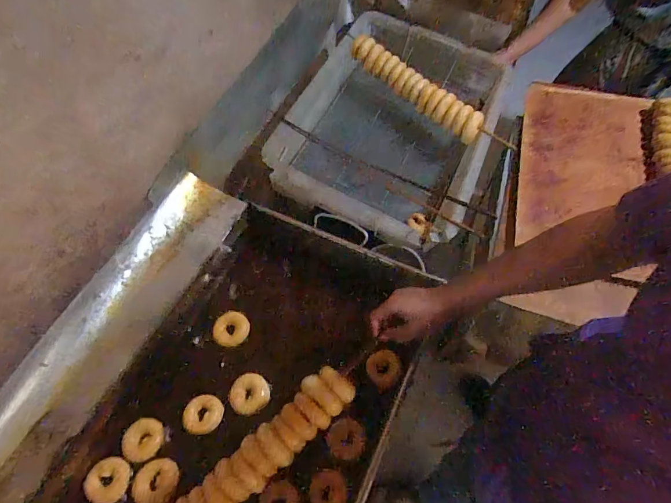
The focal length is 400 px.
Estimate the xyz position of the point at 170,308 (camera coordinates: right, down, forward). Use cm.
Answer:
(-34.1, 11.8, 82.6)

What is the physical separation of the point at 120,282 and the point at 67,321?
0.354 ft

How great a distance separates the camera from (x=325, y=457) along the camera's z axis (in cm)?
74.2

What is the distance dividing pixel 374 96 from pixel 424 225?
38.1cm

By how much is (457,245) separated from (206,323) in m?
0.618

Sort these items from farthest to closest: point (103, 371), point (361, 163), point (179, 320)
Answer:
point (361, 163)
point (179, 320)
point (103, 371)

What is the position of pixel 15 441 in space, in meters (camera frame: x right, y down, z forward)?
(-0.530, 0.315, 0.660)

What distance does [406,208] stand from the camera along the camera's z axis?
1.075 metres

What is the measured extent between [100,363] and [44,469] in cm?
18.6

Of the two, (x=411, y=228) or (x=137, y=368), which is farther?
(x=411, y=228)

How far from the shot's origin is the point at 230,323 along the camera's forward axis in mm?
860

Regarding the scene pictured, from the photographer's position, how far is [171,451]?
2.557 feet

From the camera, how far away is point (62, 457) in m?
0.705

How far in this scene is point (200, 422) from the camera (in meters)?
0.779

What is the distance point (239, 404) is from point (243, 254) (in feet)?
1.041

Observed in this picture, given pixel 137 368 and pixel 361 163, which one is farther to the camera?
pixel 361 163

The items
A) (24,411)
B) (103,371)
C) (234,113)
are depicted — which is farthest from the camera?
(234,113)

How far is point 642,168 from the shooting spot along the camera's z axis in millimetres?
1062

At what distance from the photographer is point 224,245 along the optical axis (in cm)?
88.3

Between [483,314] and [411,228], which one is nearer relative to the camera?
[483,314]

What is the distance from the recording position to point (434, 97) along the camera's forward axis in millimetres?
1023

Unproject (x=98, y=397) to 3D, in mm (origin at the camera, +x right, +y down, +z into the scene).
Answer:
(-441, 271, 743)

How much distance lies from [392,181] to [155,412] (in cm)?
74.6
